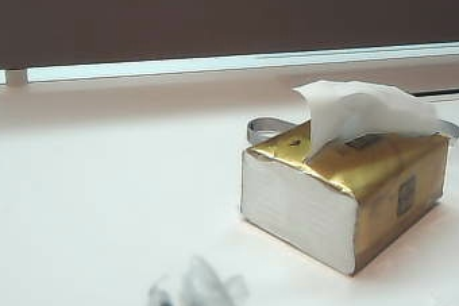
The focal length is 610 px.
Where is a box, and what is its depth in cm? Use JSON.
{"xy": [340, 205], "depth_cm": 39.2}
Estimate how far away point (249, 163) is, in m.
0.439
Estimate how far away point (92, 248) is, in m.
0.419
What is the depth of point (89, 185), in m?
0.497
